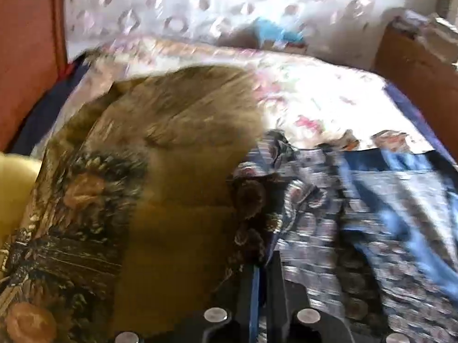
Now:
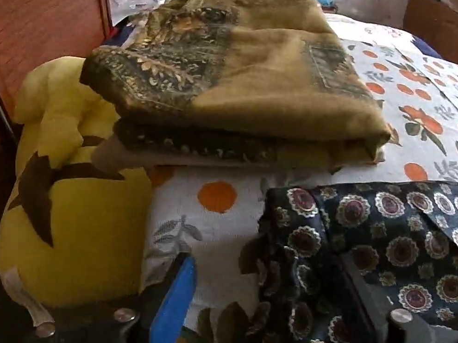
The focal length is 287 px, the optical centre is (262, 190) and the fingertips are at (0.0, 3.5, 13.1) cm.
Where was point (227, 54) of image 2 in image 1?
[120, 276]
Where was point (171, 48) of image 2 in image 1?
[57, 250]
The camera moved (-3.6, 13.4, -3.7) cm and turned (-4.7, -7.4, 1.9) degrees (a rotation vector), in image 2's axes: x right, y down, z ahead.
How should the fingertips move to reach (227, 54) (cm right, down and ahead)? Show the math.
Same point in image 1: (120, 276)
Lens distortion: too large to triangulate
Depth by eye ≈ 18.1 cm
Right of the camera ≈ -2.4 cm
Down from the camera ≈ -9.4 cm
From the fingertips = (right, down, depth) - fingertips = (-2.4, -9.4, 18.1) - (0.0, 3.5, 13.1) = (-2.4, -12.9, 5.0) cm
Is that point where the fingertips would close? no
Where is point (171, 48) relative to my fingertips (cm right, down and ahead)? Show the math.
Same point in image 1: (57, 250)
Lens distortion: too large to triangulate
Depth by eye ≈ 18.4 cm
Right of the camera ≈ -6.7 cm
Down from the camera ≈ -10.4 cm
From the fingertips = (right, down, depth) - fingertips = (-6.7, -10.4, 18.4) - (0.0, 3.5, 13.1) = (-6.7, -13.9, 5.3) cm
Is that point where the fingertips would close? no
